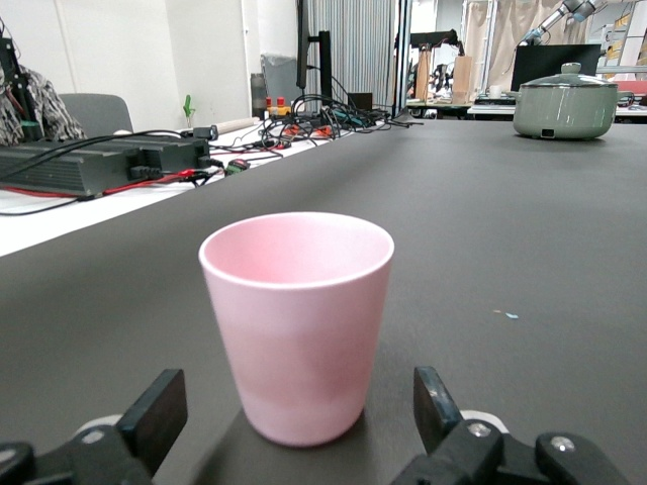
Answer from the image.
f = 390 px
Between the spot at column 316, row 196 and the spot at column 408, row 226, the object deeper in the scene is the spot at column 316, row 196.
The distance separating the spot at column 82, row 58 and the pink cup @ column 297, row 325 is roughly 2623 mm.
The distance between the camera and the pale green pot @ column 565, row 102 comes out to 994 mm.
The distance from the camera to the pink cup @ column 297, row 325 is 129 mm.
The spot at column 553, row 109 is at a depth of 1014 mm.
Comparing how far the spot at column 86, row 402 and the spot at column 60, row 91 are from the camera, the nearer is the spot at column 86, row 402.
